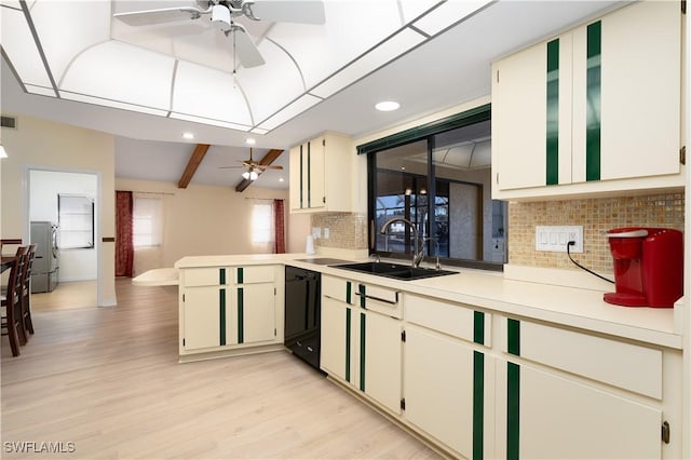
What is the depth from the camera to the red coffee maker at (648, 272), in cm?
121.2
